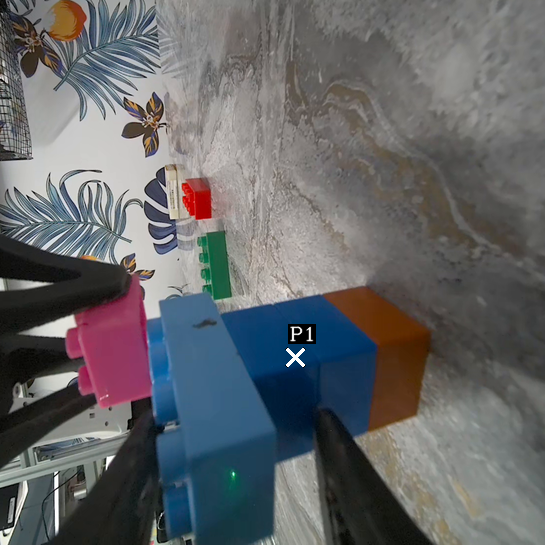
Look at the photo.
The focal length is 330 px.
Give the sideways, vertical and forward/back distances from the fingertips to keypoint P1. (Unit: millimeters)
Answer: right 14 millimetres, then up 21 millimetres, then forward 5 millimetres
